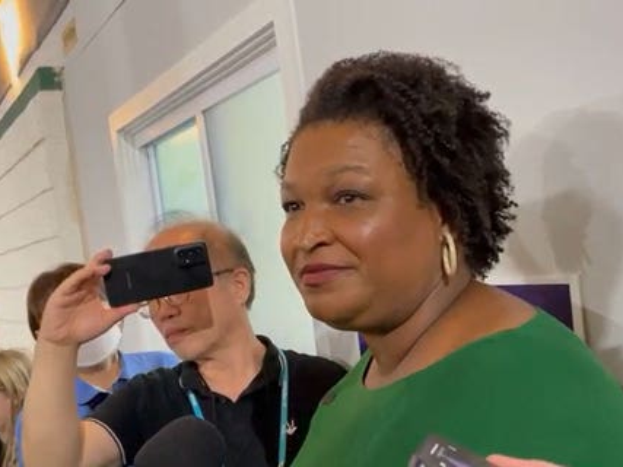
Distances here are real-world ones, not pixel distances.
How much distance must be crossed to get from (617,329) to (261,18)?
1090 millimetres

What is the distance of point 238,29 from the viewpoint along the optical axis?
182cm

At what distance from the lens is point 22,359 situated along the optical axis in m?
2.37

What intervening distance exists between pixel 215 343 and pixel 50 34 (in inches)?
104

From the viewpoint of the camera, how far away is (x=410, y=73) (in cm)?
77

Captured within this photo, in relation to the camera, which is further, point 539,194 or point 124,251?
point 124,251

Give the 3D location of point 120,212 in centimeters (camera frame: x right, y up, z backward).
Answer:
(-71, 8, -294)

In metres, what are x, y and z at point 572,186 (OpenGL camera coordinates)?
(0.35, 0.06, -0.99)

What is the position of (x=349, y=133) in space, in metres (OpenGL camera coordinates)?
(0.04, 0.10, -0.74)

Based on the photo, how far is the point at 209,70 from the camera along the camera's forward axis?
2057mm

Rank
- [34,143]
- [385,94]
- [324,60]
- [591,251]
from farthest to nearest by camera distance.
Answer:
[34,143] → [324,60] → [591,251] → [385,94]

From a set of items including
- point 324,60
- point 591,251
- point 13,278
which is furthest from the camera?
point 13,278

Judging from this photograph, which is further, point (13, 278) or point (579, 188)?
point (13, 278)

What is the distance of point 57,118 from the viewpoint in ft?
11.3

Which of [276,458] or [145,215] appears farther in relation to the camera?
[145,215]

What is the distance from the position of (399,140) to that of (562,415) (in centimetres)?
30

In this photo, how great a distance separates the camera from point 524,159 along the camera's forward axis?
3.52 ft

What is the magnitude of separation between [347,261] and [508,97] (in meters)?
0.50

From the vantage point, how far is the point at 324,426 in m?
0.86

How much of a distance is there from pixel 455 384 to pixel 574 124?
0.48 metres

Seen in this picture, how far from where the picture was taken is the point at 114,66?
8.96ft

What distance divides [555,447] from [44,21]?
3513mm

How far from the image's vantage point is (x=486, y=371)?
0.63 metres
